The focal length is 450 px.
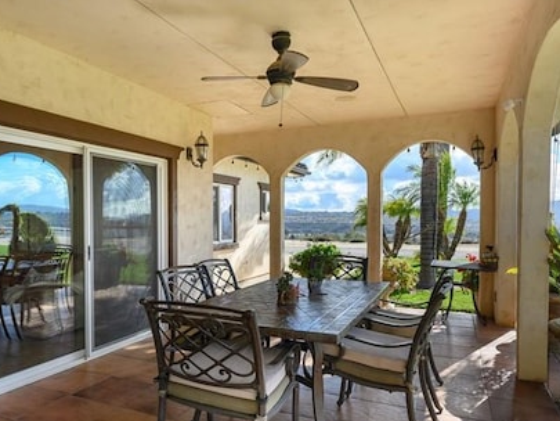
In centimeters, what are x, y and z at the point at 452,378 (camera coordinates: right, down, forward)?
(139, 138, 384)

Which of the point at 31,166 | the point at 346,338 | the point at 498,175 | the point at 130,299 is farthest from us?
the point at 498,175

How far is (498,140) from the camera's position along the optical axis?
5.59 m

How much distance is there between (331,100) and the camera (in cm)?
563

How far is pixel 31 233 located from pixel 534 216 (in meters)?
3.96

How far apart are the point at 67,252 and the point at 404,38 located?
3.41 metres

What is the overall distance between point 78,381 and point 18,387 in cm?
46

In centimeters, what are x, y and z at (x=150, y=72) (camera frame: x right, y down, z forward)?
(-128, -134, 431)

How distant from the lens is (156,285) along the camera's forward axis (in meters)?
5.12

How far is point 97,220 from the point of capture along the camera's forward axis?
4.22 meters

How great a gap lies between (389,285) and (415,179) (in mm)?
7573

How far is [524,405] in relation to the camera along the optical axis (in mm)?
3331

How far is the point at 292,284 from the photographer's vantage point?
311 cm

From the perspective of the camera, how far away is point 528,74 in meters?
3.54

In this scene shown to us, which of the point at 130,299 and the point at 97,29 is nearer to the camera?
the point at 97,29

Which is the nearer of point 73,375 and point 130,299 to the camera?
point 73,375

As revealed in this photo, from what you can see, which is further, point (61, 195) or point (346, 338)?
point (61, 195)

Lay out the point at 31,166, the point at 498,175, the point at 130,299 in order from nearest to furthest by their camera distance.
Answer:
the point at 31,166
the point at 130,299
the point at 498,175

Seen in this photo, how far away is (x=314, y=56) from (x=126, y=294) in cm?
304

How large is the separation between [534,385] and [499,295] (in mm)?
2134

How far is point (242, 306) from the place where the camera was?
2.89 m

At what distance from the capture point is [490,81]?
5005 mm

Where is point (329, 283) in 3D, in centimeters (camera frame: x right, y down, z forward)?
(40, 62, 388)
